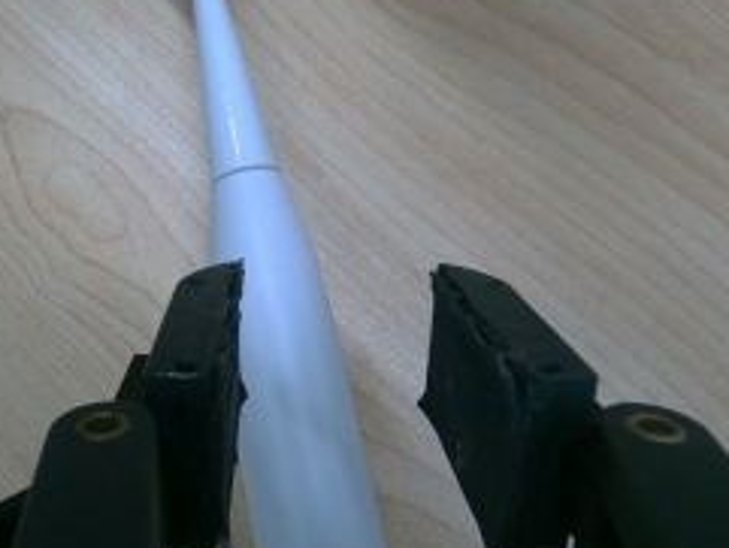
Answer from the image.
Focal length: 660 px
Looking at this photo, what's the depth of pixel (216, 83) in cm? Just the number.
14.9

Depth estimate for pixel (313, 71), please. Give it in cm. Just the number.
16.4

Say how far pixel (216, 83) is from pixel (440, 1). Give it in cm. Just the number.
6.4

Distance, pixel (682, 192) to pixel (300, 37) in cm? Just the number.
10.0

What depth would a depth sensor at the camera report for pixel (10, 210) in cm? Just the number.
14.5

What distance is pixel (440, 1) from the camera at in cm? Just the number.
17.3

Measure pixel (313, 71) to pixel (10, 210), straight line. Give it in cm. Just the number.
8.1

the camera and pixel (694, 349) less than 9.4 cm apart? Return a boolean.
False

